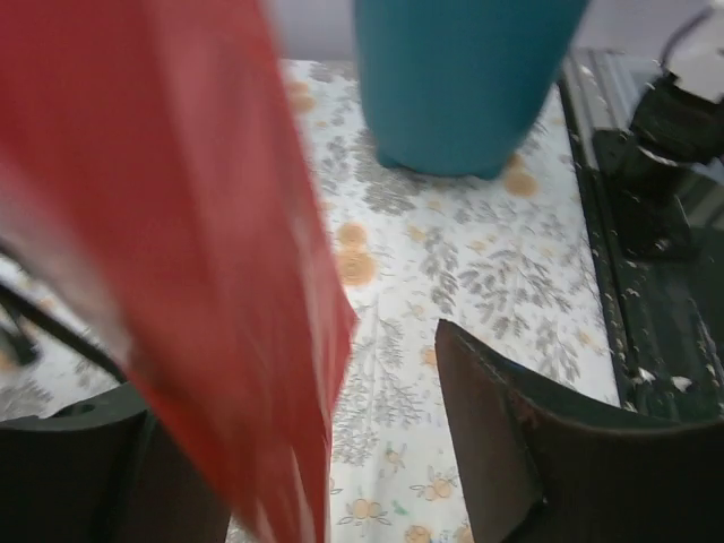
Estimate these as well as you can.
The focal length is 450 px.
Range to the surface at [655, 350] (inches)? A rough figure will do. 15 in
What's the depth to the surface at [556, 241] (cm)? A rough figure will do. 45 cm
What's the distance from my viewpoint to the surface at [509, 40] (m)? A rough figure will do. 0.36 m
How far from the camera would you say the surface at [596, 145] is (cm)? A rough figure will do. 53 cm
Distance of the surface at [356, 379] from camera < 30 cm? no
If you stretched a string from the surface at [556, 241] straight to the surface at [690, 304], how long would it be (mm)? 130 mm
